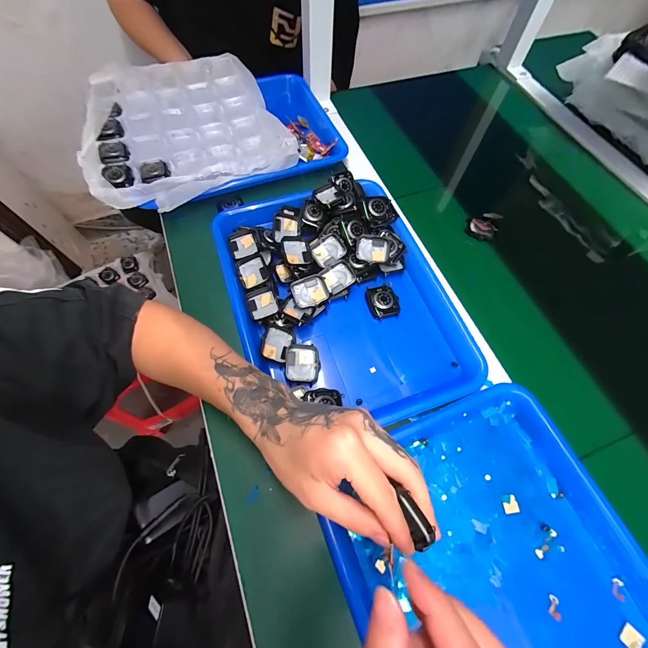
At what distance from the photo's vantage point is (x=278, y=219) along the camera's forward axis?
399 millimetres

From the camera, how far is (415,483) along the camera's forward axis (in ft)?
0.66

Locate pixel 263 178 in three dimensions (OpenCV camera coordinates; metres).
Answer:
(-0.092, -0.220, 0.457)

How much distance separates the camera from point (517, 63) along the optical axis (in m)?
0.61

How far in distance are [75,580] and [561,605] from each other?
432mm

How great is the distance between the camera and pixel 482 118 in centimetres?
72.6

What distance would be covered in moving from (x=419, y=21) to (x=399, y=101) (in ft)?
2.24

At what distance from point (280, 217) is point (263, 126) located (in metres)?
0.18

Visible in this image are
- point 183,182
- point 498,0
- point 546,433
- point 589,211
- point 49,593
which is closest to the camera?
point 49,593

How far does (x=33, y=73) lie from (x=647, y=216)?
1.55 meters

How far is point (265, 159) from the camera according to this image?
0.43 metres

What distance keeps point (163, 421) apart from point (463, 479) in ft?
2.79

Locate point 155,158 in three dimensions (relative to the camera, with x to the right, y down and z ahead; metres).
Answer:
(-0.244, -0.240, 0.440)

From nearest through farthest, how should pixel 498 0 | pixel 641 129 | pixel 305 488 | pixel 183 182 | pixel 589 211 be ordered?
pixel 305 488, pixel 183 182, pixel 641 129, pixel 589 211, pixel 498 0

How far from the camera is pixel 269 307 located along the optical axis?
37.0 centimetres

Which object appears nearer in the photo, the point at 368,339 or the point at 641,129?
the point at 368,339

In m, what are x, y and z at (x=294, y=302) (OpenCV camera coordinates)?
(-0.036, -0.026, 0.369)

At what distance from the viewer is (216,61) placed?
1.750 ft

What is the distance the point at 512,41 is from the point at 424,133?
0.698 feet

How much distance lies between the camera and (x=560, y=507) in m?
0.30

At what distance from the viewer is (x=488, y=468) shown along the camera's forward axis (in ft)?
1.01

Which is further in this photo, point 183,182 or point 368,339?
point 183,182

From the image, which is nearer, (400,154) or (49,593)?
(49,593)
